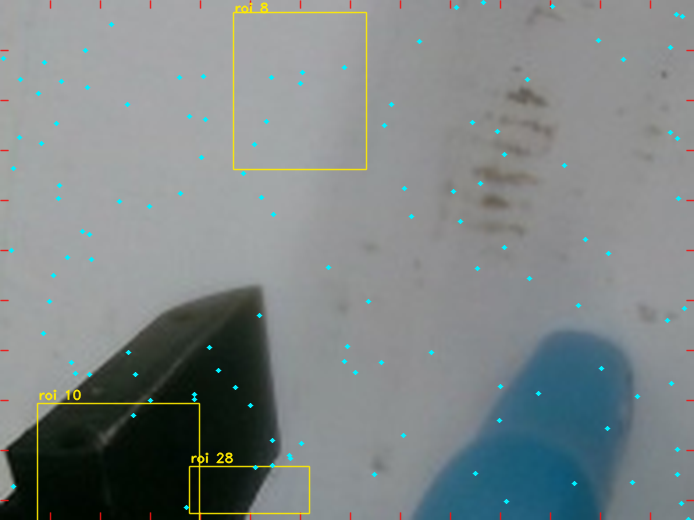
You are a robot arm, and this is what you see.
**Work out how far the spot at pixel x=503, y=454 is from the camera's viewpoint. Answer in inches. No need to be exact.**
8 inches

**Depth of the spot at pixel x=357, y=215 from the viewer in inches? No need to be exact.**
14 inches

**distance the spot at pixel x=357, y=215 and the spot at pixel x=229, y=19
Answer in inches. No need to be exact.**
4 inches

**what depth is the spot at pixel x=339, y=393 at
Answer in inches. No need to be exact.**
14 inches

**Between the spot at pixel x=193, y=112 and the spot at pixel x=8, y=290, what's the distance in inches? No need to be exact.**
6 inches

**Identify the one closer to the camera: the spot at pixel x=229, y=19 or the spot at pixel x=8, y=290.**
The spot at pixel x=229, y=19

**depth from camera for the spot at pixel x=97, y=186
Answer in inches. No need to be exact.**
16 inches

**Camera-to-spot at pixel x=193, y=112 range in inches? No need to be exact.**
15 inches

